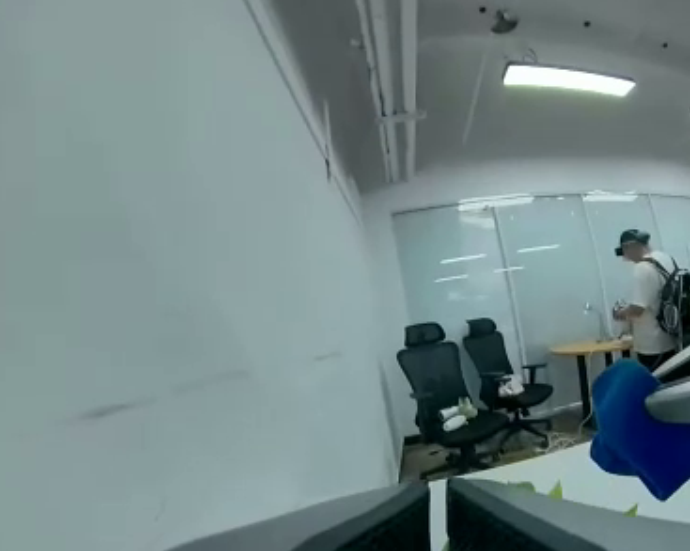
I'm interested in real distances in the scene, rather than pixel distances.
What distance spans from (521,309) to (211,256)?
2.553 m

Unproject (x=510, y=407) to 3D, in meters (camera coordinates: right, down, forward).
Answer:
(1.234, 0.979, 1.735)

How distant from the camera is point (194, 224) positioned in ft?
1.677

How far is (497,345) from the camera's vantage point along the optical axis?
2126 millimetres

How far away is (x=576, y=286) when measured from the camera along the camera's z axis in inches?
85.59

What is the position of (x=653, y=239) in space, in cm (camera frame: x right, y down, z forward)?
(329.6, -65.8, 204.5)

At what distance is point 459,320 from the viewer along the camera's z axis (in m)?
2.387

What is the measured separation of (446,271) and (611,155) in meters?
2.501

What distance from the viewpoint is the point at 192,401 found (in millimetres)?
366

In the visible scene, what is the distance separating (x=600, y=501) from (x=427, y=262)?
2.414 meters

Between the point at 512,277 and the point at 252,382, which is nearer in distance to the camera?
the point at 252,382

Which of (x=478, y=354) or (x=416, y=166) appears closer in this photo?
(x=478, y=354)

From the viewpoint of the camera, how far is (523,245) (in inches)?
94.40

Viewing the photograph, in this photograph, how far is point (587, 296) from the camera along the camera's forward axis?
6.961 feet

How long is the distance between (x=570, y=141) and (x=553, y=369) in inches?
99.87

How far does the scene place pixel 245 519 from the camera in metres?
0.332

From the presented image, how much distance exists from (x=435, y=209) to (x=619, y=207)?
2.086 m

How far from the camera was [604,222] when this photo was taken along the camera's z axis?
2234 millimetres

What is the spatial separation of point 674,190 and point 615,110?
1252mm

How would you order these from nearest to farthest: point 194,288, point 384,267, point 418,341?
point 194,288 → point 418,341 → point 384,267

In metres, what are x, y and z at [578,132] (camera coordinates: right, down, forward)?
(2.436, -1.814, 2.486)

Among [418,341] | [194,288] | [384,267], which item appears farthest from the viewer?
[384,267]

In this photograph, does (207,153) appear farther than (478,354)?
No
